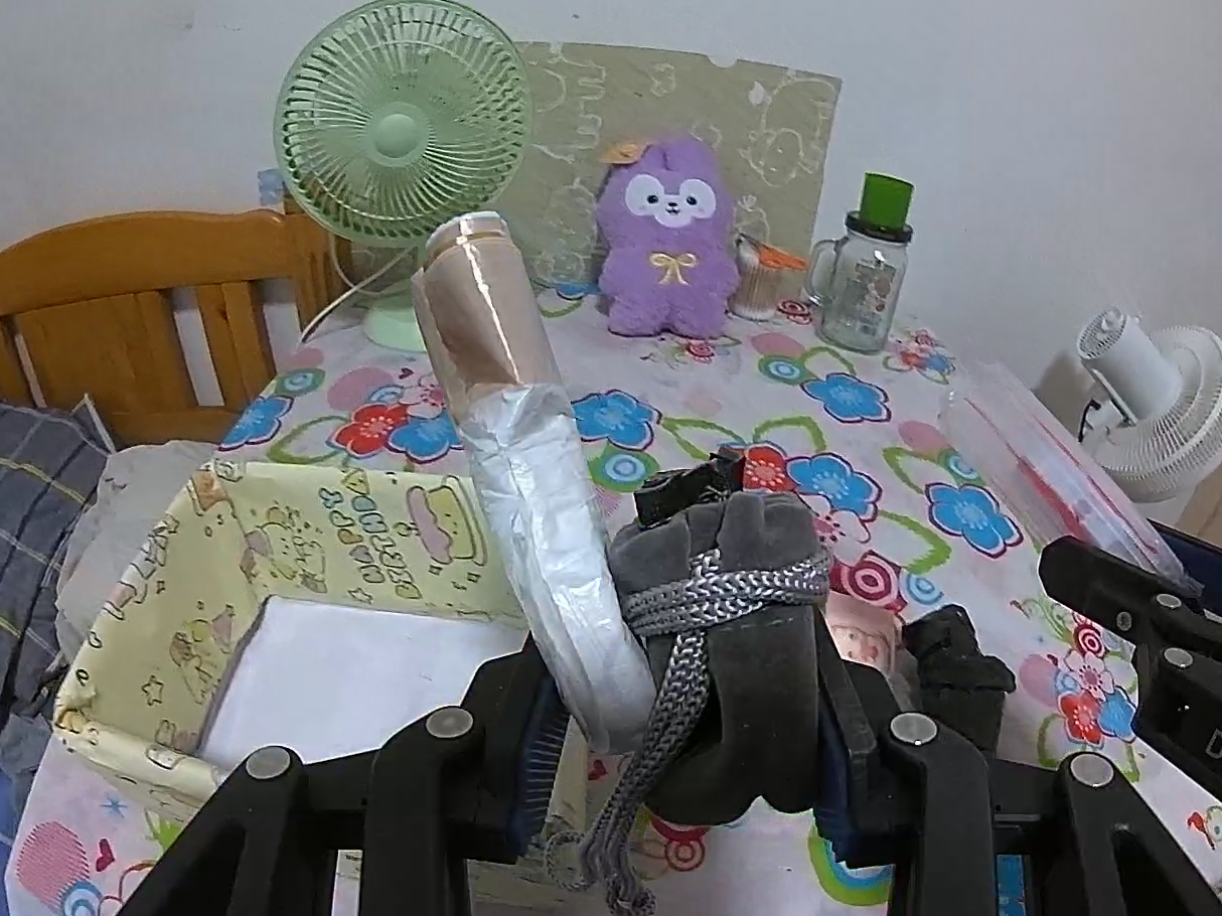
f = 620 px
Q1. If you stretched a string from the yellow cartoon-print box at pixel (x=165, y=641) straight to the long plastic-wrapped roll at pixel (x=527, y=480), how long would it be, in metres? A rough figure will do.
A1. Roughly 0.23 m.

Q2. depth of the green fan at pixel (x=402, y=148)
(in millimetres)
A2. 398 mm from the camera.

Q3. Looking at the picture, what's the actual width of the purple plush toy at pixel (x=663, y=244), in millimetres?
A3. 133 mm

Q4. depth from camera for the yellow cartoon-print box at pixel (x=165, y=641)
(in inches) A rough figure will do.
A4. 7 in.

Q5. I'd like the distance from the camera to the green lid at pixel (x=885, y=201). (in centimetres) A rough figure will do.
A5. Its depth is about 56 cm.

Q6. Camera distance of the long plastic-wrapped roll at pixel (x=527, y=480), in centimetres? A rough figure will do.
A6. Around 9 cm.

